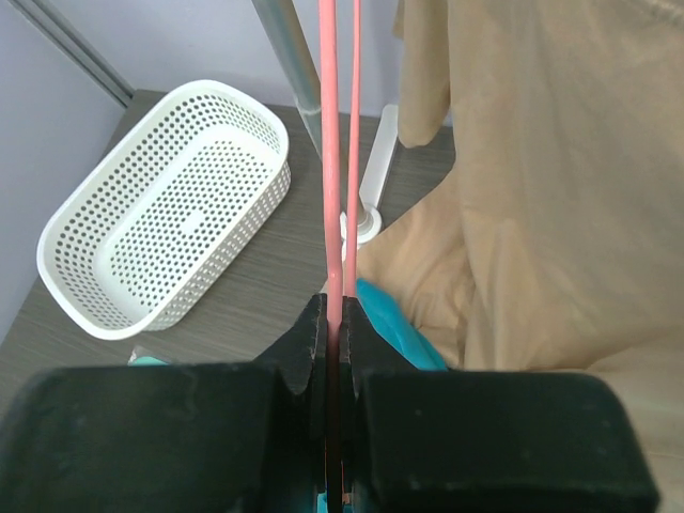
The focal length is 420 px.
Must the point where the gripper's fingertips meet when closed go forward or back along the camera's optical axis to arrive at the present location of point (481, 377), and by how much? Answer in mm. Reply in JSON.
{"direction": "back", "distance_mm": 115}

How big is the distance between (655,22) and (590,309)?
22.5 centimetres

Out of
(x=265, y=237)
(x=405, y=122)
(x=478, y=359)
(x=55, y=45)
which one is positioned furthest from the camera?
(x=55, y=45)

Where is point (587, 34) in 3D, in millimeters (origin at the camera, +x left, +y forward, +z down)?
(-105, 178, -95)

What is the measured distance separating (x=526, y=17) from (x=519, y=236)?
0.192 m

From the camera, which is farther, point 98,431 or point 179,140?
point 179,140

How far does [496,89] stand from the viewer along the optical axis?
289mm

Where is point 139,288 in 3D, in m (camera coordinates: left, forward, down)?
(0.294, 0.600, 0.046)

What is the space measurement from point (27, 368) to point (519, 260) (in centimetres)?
67.5

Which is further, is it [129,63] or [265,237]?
[129,63]

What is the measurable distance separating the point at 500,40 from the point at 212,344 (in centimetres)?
46.8

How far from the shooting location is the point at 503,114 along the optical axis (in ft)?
0.983

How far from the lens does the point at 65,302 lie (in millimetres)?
514

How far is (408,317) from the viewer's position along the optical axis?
19.68 inches

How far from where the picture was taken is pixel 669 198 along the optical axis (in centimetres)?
18.1

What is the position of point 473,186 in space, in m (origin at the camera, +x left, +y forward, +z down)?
(-0.113, 0.361, -0.060)

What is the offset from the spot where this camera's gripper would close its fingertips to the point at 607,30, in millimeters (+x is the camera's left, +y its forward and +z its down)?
(-109, 17, -109)

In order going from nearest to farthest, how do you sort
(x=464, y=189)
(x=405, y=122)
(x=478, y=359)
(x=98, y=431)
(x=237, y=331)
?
(x=98, y=431) → (x=464, y=189) → (x=478, y=359) → (x=405, y=122) → (x=237, y=331)

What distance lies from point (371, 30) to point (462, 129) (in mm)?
220

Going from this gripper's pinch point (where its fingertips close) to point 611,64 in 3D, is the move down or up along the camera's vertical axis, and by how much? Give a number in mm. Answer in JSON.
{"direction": "up", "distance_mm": 98}

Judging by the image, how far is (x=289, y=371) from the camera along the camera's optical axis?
81 mm

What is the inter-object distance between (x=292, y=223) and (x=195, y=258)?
14.9 cm

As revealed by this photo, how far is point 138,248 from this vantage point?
624 mm

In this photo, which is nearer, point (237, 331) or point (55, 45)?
point (237, 331)

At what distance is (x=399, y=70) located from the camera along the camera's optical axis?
1.717 feet

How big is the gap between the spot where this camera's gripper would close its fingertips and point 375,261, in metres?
0.374

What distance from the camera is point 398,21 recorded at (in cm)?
43.9
